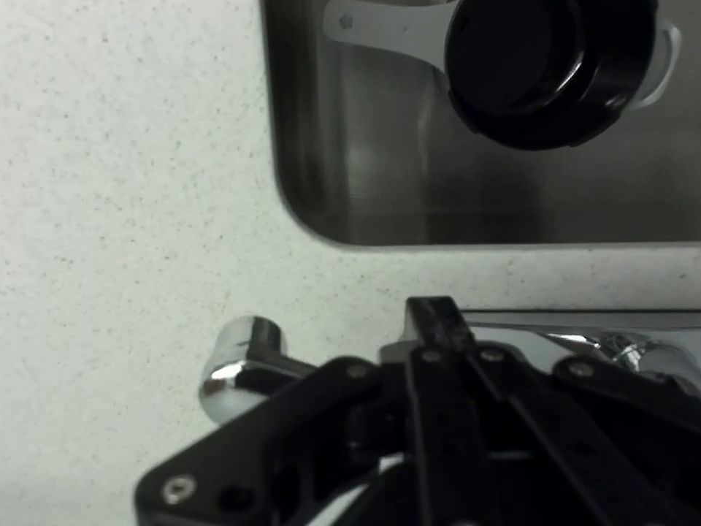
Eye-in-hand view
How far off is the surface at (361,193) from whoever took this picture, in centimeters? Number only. 40.1
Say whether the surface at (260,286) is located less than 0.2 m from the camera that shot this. nope
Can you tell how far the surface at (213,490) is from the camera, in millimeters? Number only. 85
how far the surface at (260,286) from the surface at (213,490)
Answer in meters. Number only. 0.207
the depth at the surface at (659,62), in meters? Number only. 0.310
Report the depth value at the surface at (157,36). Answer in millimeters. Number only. 239
